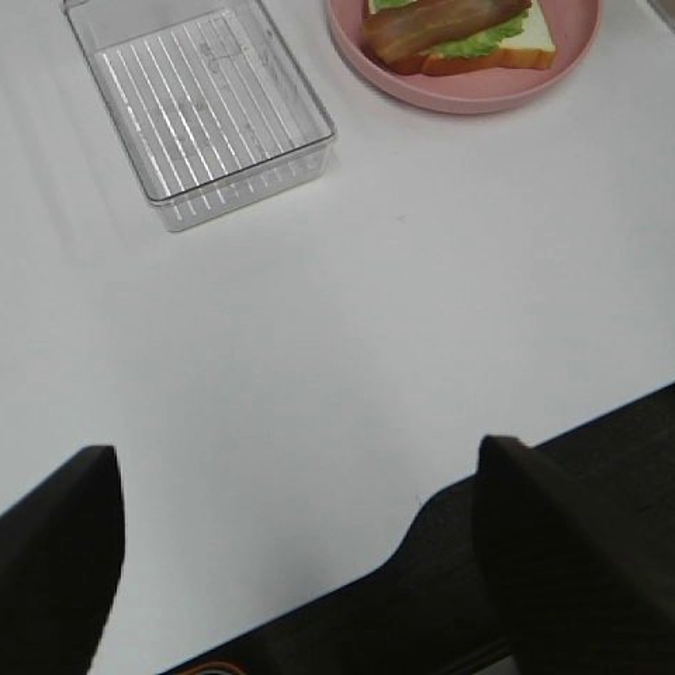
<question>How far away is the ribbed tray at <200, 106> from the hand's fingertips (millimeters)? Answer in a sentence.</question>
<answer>The distance from the fingertips to the ribbed tray at <200, 106> is 445 mm.</answer>
